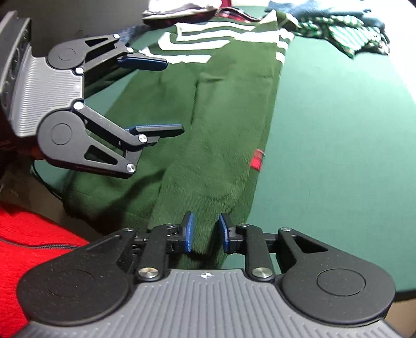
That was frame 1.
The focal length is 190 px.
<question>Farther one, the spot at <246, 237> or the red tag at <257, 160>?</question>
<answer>red tag at <257, 160></answer>
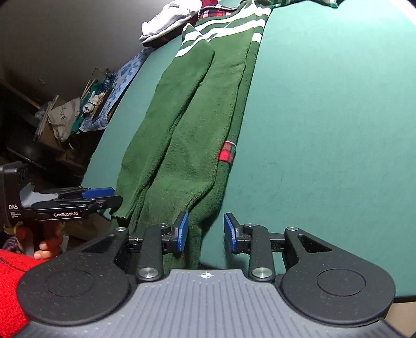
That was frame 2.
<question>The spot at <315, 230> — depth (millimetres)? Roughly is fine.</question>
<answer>129</answer>
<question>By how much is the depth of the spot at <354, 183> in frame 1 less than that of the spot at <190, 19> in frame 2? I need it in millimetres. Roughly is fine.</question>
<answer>282</answer>
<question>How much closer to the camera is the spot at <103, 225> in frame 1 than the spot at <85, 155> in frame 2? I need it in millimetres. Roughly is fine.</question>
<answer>1006</answer>
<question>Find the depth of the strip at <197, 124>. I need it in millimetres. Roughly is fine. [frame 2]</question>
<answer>233</answer>
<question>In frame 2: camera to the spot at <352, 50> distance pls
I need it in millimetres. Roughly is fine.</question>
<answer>159</answer>
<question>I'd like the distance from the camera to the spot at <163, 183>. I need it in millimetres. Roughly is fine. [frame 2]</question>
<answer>213</answer>
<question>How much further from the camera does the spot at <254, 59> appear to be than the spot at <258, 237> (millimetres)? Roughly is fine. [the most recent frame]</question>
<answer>162</answer>
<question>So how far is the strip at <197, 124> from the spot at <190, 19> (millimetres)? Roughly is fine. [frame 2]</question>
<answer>458</answer>
